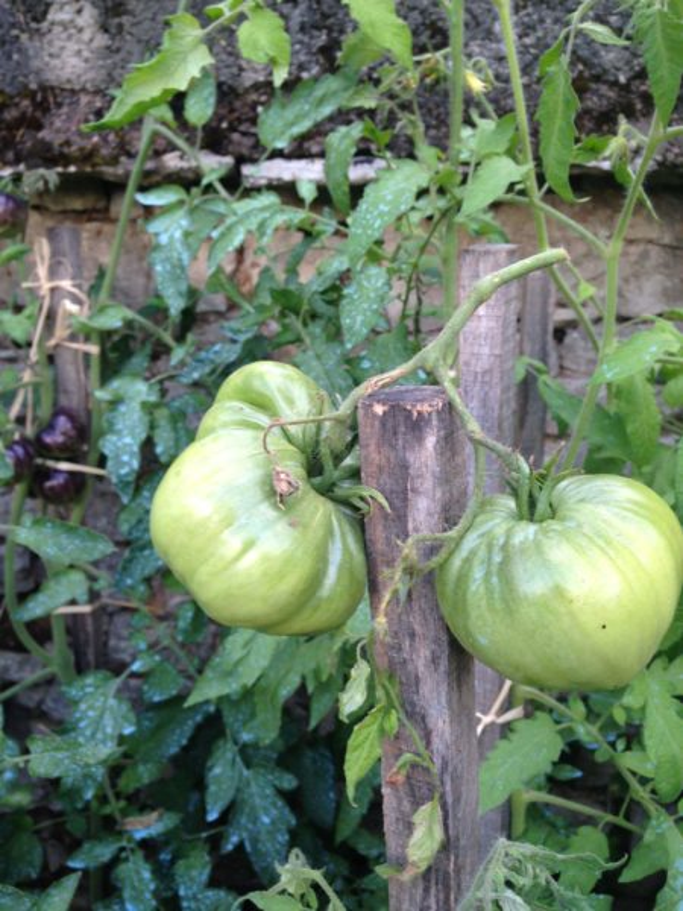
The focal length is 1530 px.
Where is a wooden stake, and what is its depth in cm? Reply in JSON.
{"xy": [495, 422], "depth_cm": 76.8}
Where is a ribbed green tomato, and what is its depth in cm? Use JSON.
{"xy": [251, 516], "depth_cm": 56.5}
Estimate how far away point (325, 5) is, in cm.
100.5
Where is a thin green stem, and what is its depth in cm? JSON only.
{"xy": [613, 293], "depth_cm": 79.0}
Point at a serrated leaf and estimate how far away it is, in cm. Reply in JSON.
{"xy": [557, 126], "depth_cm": 70.8}
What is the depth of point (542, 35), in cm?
96.2
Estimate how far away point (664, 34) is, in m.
0.68
